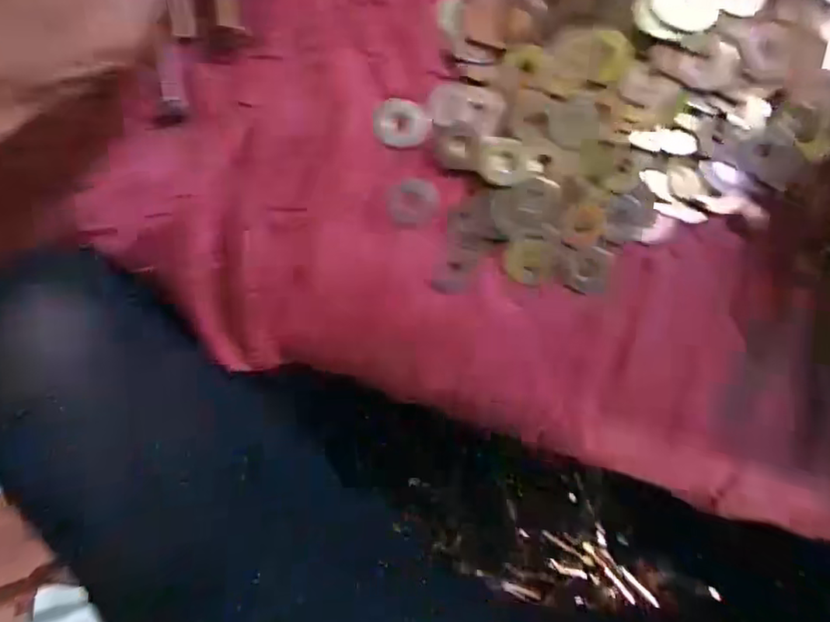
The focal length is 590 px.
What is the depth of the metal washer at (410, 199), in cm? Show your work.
Endpoints: (386, 202), (439, 202)
Real size ~ 2.7 cm
Size in pixels = 439 - 386 = 53 px
Distance = focal length * real size / size in pixels = 590 * 2.7 / 53 = 30.1 cm
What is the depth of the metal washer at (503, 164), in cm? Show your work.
Endpoints: (477, 161), (529, 161)
Real size ~ 2.6 cm
Size in pixels = 529 - 477 = 52 px
Distance = focal length * real size / size in pixels = 590 * 2.6 / 52 = 29.5 cm
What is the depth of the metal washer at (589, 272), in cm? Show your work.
Endpoints: (563, 268), (611, 268)
Real size ~ 2.5 cm
Size in pixels = 611 - 563 = 48 px
Distance = focal length * real size / size in pixels = 590 * 2.5 / 48 = 30.7 cm
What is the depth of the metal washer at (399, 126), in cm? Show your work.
Endpoints: (372, 123), (432, 123)
Real size ~ 3.1 cm
Size in pixels = 432 - 372 = 60 px
Distance = focal length * real size / size in pixels = 590 * 3.1 / 60 = 30.5 cm
